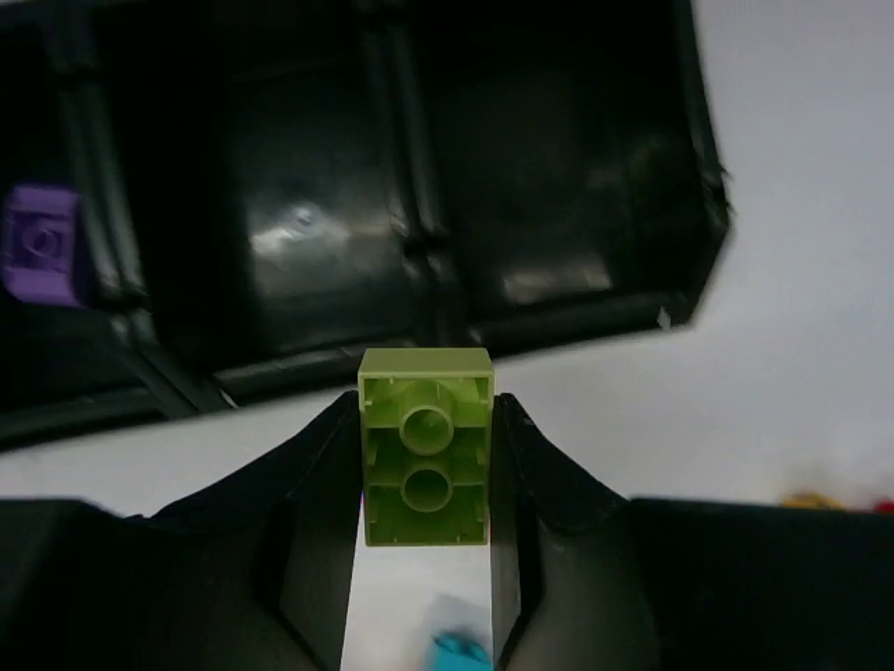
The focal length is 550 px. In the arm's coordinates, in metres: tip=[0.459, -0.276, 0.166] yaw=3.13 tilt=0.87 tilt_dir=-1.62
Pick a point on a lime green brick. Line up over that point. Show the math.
Lime green brick: pixel (426, 448)
Going straight down, the gripper lands at: (421, 406)
Offset right in the picture ~ 0.001 m
Offset up in the picture ~ -0.008 m
Picture right, in the arm's axes = (cos(yaw), sin(yaw)) = (cos(3.13), sin(3.13)) = (-1.000, 0.012)
Picture up, in the arm's axes = (-sin(yaw), cos(yaw)) = (-0.012, -1.000)
Move = offset right * picture right + offset up * picture up = 0.001 * (-1.000, 0.012) + (-0.008) * (-0.012, -1.000) = (-0.001, 0.008) m
Target = tip + move = (0.459, -0.276) + (-0.001, 0.008) = (0.458, -0.268) m
Distance to move = sqrt((-0.001)**2 + 0.008**2) = 0.008 m
Lined up already (within 0.02 m)? 0.008 < 0.02, so yes
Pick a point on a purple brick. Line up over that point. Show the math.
Purple brick: pixel (39, 245)
Going straight down, the gripper lands at: (421, 406)
Offset right in the picture ~ -0.186 m
Offset up in the picture ~ 0.063 m
Picture right, in the arm's axes = (cos(yaw), sin(yaw)) = (cos(3.13), sin(3.13)) = (-1.000, 0.012)
Picture up, in the arm's axes = (-sin(yaw), cos(yaw)) = (-0.012, -1.000)
Move = offset right * picture right + offset up * picture up = -0.186 * (-1.000, 0.012) + 0.063 * (-0.012, -1.000) = (0.185, -0.065) m
Target = tip + move = (0.459, -0.276) + (0.185, -0.065) = (0.644, -0.341) m
Distance to move = sqrt(0.185**2 + (-0.065)**2) = 0.196 m
Lined up already (within 0.02 m)? 0.196 >= 0.02, so no
